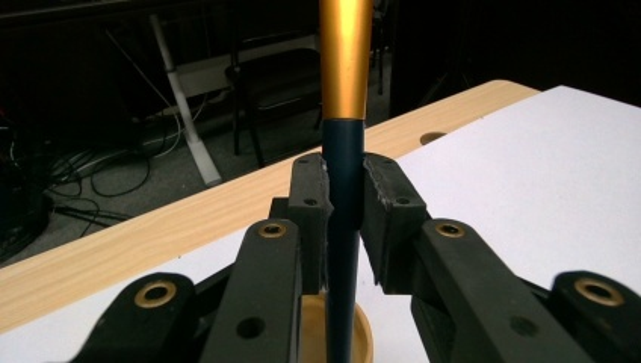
I need to know: is the utensil located at <345, 68> over 120mm from the camera? Answer yes or no.
No.
Looking at this photo, what's the depth of the point at <102, 153>?
~1619mm.
Which object, the point at <219, 85> or the point at <210, 126>, has more distance to the camera?
The point at <210, 126>.
Estimate the distance that separates the utensil located at <345, 68> and the point at <219, 85>.
~1554mm.
If you measured straight from the point at <555, 217> to the point at <210, 126> with a ruler, what would you get?
~1709mm.
Please compare the point at <622, 239> and the point at <392, 263> and say which is nearer to the camera.
The point at <392, 263>.
depth from camera for the point at <555, 217>
~300mm.
